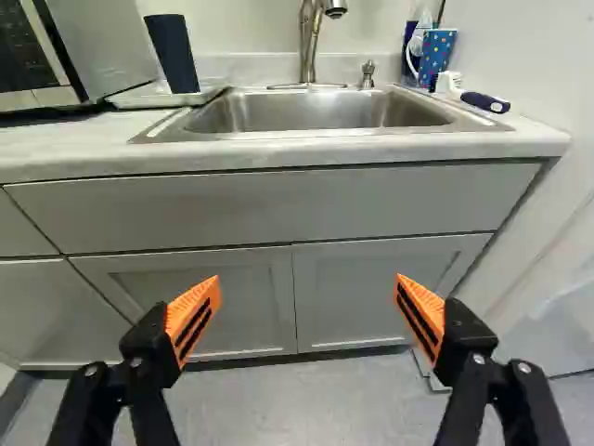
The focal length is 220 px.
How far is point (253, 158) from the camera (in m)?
0.334
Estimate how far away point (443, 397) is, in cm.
74.6
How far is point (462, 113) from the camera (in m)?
0.439
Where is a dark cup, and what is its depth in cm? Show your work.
Location: (168, 32)
Endpoints: (159, 56), (190, 49)
Size in the image = √((190 - 159)² + (56 - 49)²) = 32 px
True size ≈ 7.5 cm
Depth = focal length × true size / size in the image = 220 × 7.5 / 32 = 51.6 cm
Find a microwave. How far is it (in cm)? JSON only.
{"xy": [69, 51], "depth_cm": 38.5}
